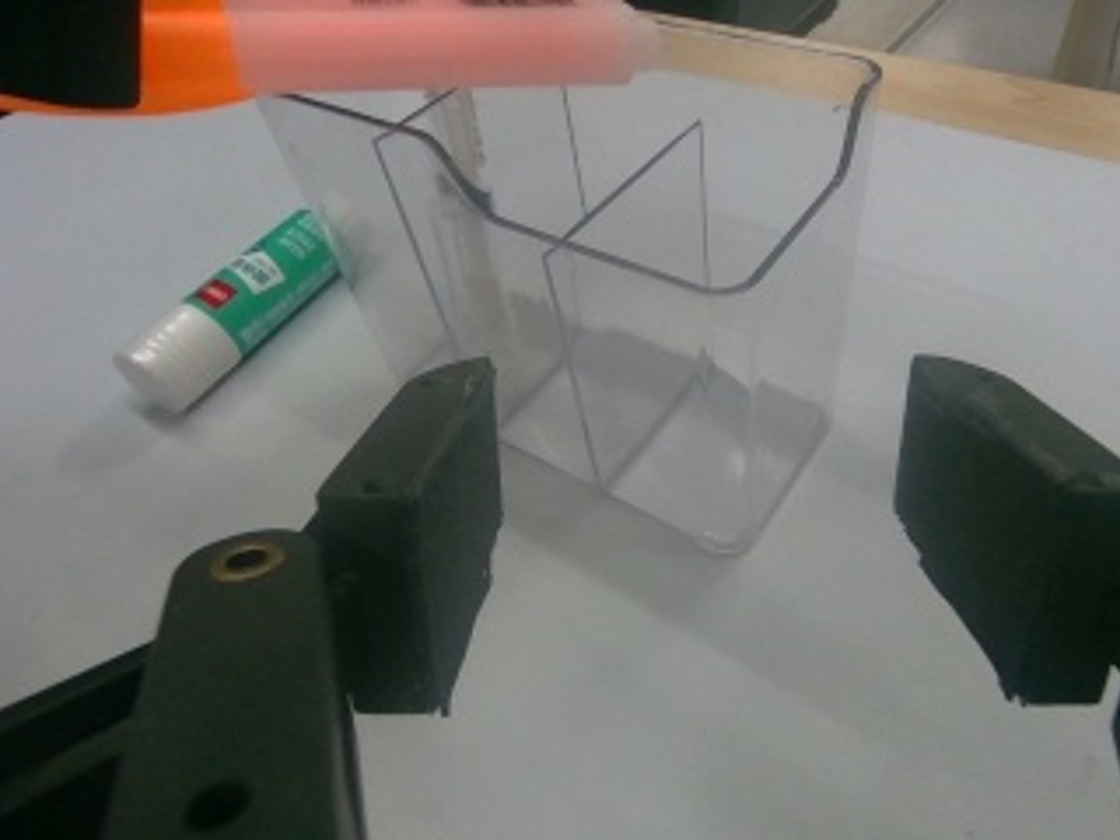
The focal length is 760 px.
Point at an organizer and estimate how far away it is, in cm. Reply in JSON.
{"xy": [645, 236], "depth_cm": 17.6}
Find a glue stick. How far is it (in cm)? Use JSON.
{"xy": [257, 288], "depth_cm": 25.4}
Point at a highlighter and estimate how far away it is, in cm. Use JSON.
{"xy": [232, 50], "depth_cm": 12.5}
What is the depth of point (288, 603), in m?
0.066
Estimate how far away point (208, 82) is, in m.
0.126
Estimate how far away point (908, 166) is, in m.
0.305
